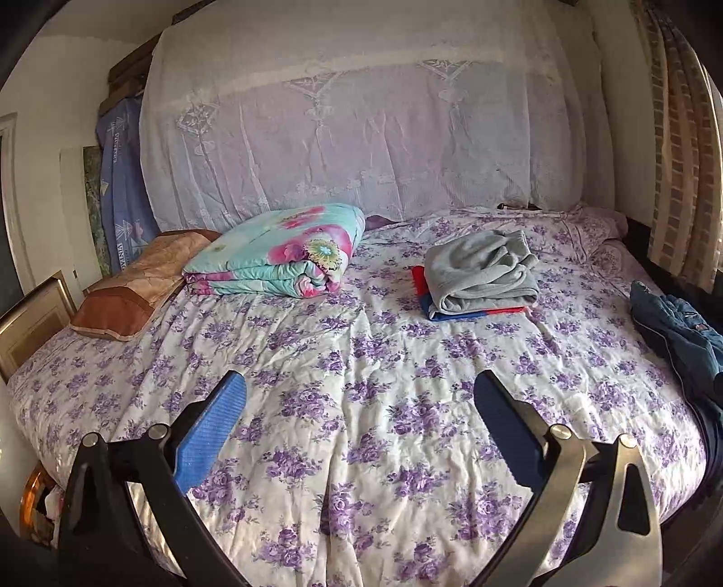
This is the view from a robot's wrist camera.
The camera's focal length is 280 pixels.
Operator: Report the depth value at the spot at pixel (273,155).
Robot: 32.6 inches
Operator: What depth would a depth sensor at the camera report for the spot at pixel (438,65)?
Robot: 25.3 inches
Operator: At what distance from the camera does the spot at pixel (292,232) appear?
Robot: 27.1 inches
